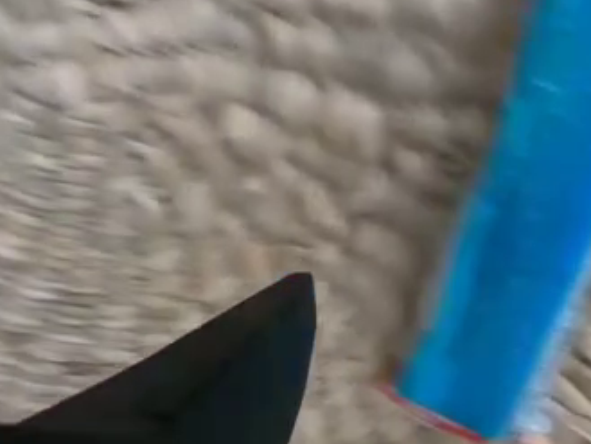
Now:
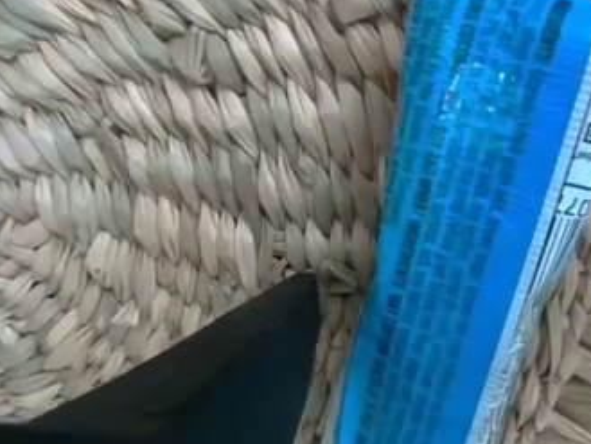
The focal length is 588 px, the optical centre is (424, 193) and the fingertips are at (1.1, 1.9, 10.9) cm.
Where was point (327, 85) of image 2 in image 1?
out of view
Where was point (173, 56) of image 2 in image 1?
out of view
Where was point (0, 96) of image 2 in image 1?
out of view
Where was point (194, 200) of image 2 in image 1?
[328, 77]
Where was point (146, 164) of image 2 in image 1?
[291, 42]
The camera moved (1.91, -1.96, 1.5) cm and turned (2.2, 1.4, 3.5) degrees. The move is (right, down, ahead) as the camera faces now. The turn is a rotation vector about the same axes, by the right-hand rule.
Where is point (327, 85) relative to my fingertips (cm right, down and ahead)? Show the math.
Same point in image 1: out of view, so can't triangulate
Estimated depth ≈ 10.0 cm
Right of the camera = (x - centre x) * depth / focal length = (327 - 424) * 10.0 / 588 = -1.6 cm
Down from the camera = (y - centre y) * depth / focal length = (85 - 193) * 10.0 / 588 = -1.8 cm
Offset = (right, down, depth) - fingertips = (-1.6, -1.8, 10.0) - (1.1, 1.9, 10.9) = (-2.7, -3.7, -0.9) cm
Is that point where the fingertips would close? no
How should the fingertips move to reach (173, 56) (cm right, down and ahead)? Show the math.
Same point in image 1: out of view, so can't triangulate
Estimated depth ≈ 10.1 cm
Right of the camera = (x - centre x) * depth / focal length = (173 - 424) * 10.1 / 588 = -4.3 cm
Down from the camera = (y - centre y) * depth / focal length = (56 - 193) * 10.1 / 588 = -2.4 cm
Offset = (right, down, depth) - fingertips = (-4.3, -2.4, 10.1) - (1.1, 1.9, 10.9) = (-5.4, -4.3, -0.8) cm
Is that point where the fingertips would close? no
